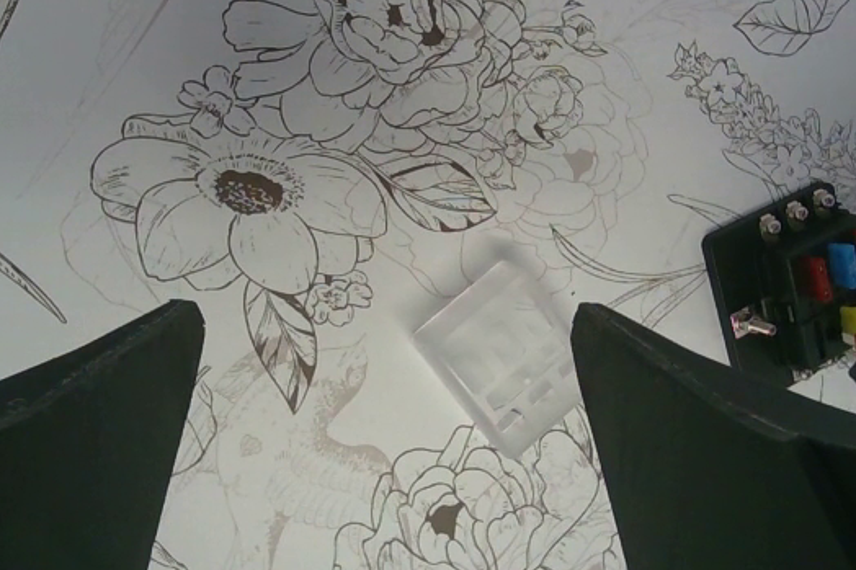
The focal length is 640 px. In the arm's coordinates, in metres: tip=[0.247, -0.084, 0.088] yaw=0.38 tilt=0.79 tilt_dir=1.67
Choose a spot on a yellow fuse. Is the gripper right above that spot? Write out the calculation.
Yellow fuse: pixel (855, 317)
Going straight down, the gripper lands at: (311, 258)
Gap right in the picture ≈ 0.227 m
Gap up in the picture ≈ -0.032 m
Picture right, in the arm's axes = (cos(yaw), sin(yaw)) = (cos(0.38), sin(0.38)) = (0.929, 0.371)
Picture up, in the arm's axes = (-sin(yaw), cos(yaw)) = (-0.371, 0.929)
Move = gap right · picture right + gap up · picture up = 0.227 · (0.929, 0.371) + (-0.032) · (-0.371, 0.929) = (0.223, 0.054) m
Target = tip + move = (0.247, -0.084) + (0.223, 0.054) = (0.470, -0.030) m
Distance to move = √(0.223² + 0.054²) = 0.229 m
Lined up (within 0.02 m)? 0.229 ≥ 0.02, so no
